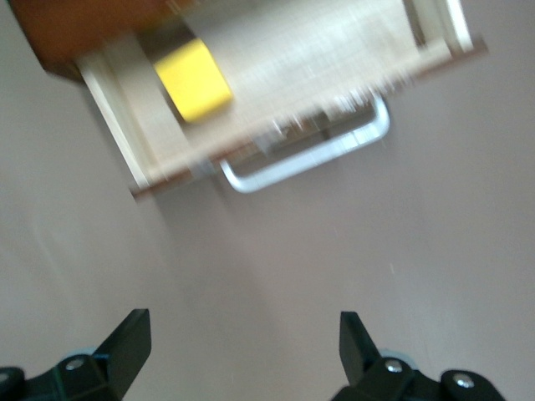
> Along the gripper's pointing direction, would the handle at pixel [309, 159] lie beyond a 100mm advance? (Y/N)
Y
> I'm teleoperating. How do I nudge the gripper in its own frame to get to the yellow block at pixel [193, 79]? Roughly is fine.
left 55mm, up 153mm, forward 141mm
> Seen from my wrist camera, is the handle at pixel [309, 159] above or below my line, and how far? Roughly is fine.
up 83mm
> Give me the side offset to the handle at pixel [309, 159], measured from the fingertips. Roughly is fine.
right 51mm
